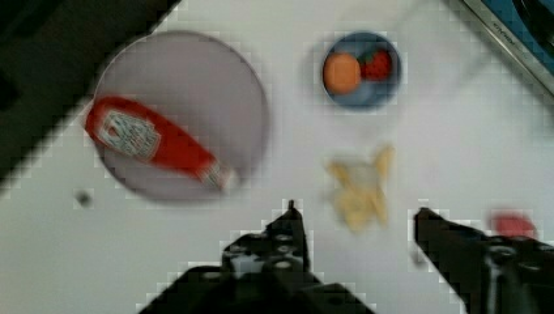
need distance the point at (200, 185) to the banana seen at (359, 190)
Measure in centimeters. 23.6 cm.
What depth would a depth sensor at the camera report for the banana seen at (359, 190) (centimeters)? 60.2 cm.
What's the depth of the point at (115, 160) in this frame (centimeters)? 58.3 cm.
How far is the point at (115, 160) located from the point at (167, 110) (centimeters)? 10.3 cm.
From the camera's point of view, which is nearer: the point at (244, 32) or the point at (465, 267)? The point at (465, 267).
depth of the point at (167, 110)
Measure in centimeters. 58.7 cm.
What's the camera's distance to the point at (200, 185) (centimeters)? 58.9 cm.
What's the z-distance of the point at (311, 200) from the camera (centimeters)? 59.9 cm.
